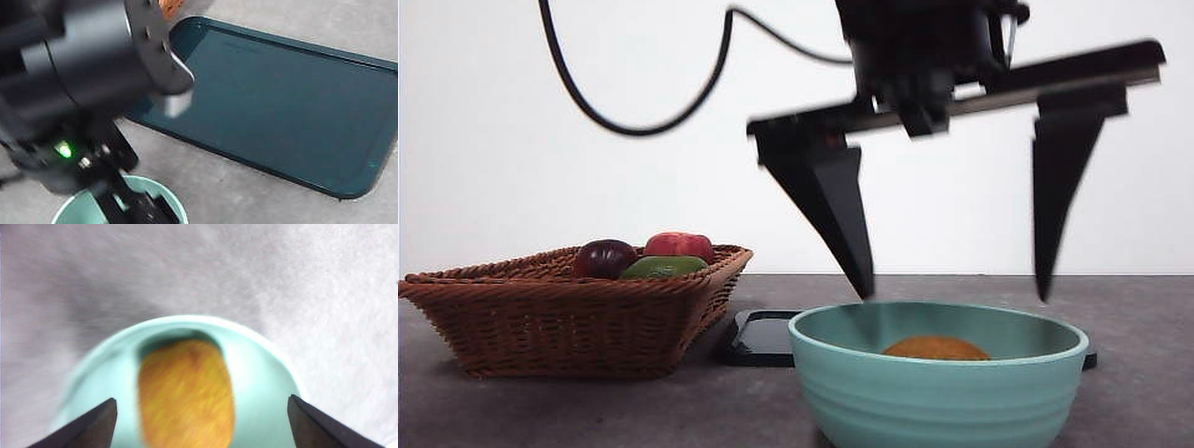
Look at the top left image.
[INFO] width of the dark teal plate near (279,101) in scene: 224 mm.
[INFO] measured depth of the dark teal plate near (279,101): 535 mm.
